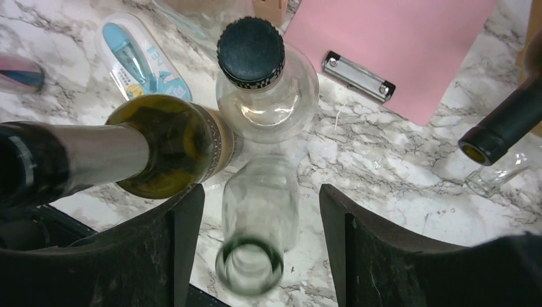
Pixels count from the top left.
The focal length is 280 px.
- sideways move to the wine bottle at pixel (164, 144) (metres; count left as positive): 0.058
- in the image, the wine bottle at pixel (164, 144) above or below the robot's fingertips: above
